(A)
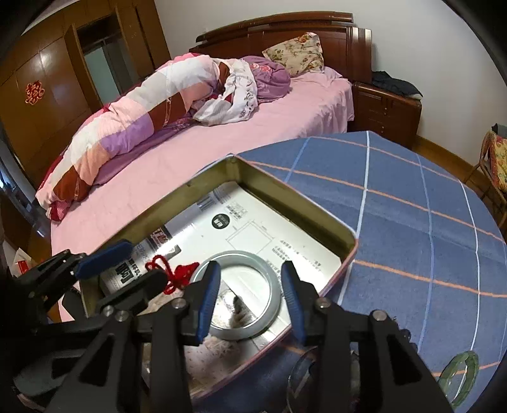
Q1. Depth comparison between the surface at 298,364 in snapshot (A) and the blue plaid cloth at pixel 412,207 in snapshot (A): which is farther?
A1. The blue plaid cloth at pixel 412,207 in snapshot (A).

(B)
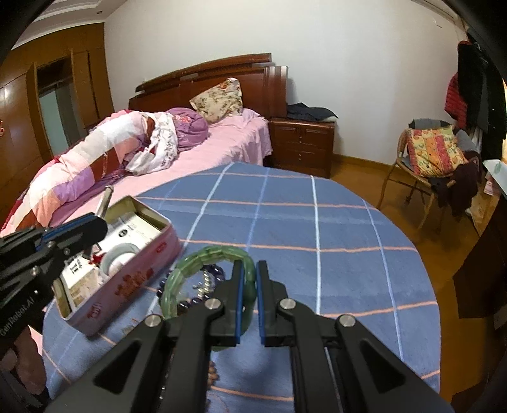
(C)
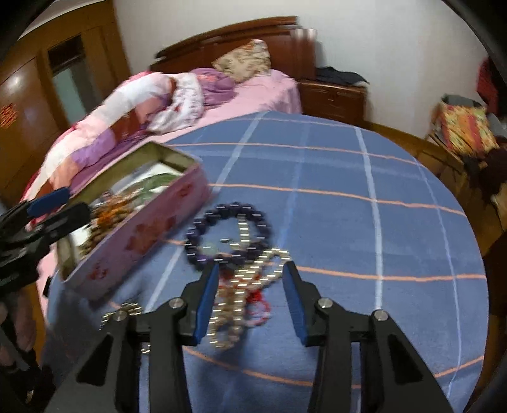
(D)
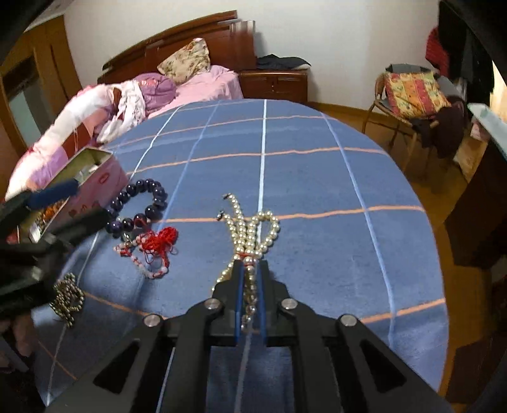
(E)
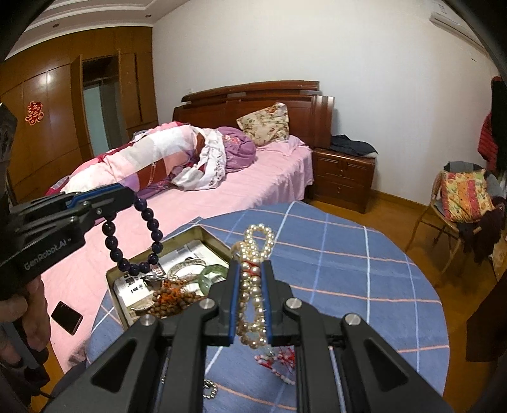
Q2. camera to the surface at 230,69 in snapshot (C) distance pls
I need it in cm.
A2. 121.7 cm.

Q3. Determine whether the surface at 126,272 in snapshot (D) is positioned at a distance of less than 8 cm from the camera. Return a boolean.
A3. False

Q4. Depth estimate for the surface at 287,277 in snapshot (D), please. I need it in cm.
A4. 12.5 cm.

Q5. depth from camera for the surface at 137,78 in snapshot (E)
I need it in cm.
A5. 207.1 cm.

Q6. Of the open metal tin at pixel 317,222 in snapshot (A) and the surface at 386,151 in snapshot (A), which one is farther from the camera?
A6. The surface at 386,151 in snapshot (A).

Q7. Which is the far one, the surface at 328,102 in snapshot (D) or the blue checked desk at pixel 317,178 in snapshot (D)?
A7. The surface at 328,102 in snapshot (D).

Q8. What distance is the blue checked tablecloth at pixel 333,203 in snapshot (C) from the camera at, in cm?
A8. 18.8 cm.

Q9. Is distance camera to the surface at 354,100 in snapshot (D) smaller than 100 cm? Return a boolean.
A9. False

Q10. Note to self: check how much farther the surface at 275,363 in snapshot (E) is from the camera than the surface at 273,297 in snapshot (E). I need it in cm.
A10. 10.0 cm.

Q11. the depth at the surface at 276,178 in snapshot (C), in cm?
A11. 22.5 cm.

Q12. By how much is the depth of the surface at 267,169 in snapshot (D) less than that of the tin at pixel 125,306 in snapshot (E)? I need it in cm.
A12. 4.4 cm.

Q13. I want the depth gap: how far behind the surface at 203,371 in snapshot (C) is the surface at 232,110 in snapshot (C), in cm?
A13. 76.6 cm.

